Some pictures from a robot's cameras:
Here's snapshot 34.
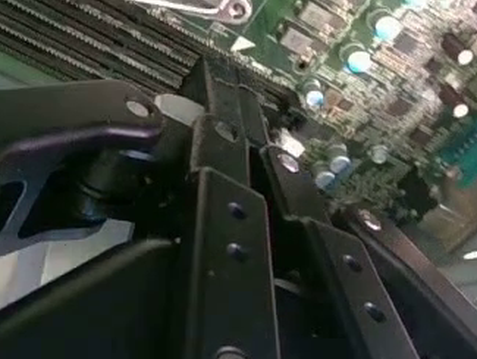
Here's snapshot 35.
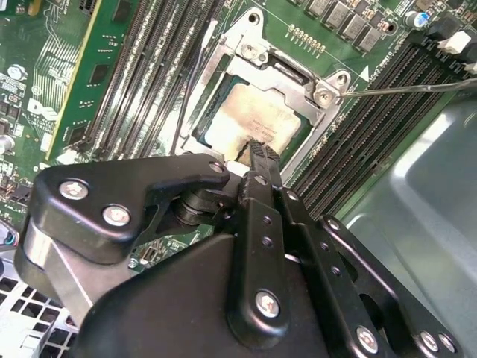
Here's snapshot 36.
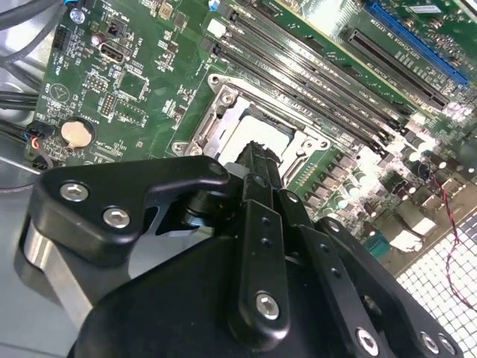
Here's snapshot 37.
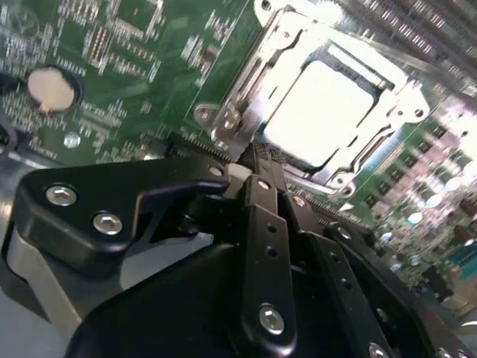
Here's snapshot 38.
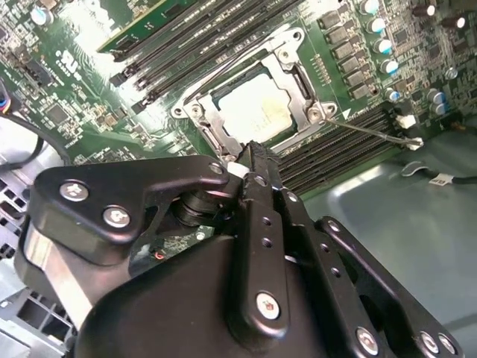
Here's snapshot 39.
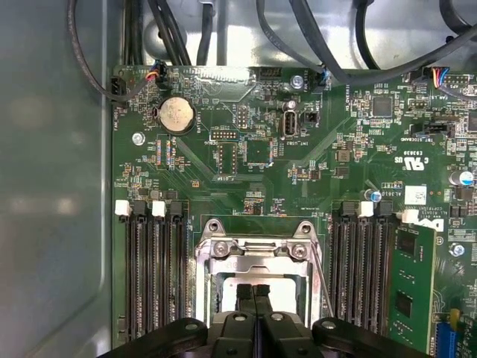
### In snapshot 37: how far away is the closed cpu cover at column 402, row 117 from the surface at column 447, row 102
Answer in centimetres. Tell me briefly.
Just about 2.4 cm.

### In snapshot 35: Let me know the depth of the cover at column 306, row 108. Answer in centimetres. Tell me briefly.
Somewhere near 15.9 cm.

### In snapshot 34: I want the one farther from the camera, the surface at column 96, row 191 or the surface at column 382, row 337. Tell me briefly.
Looks like the surface at column 96, row 191.

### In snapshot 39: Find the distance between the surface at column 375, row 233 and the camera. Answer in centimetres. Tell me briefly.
I'd estimate 17.4 cm.

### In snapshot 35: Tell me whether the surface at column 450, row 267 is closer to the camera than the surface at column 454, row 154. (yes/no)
Yes

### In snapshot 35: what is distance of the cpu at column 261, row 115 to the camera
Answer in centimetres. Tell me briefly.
The camera is 15.9 cm from the cpu at column 261, row 115.

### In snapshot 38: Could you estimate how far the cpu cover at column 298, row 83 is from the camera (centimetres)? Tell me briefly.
Roughly 19.8 cm.

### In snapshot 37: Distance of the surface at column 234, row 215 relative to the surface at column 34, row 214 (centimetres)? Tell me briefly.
Straight line: 6.2 cm.

